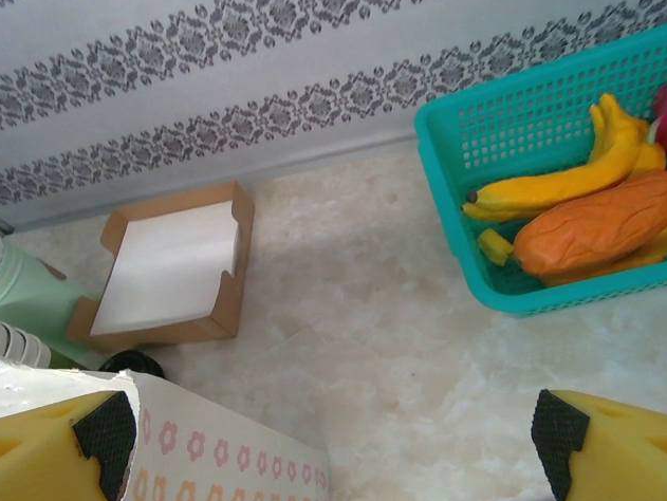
> is the point at <257, 76> nearer to camera compared to the point at <420, 394>
Options: No | Yes
No
> What distance is there between the point at <291, 412> and the point at <257, 76>?
Options: 0.415 metres | 0.251 metres
0.415 metres
> Which is the more distant of the point at <211, 327> and the point at <18, 470>?
Options: the point at <18, 470> | the point at <211, 327>
the point at <211, 327>
> So how far is the point at <420, 394> from the point at <529, 97>?
Options: 0.335 metres | 0.633 metres | 1.197 metres
0.335 metres
> 2 metres: is the point at <103, 188> farther than that from the camera?
Options: Yes | No
No
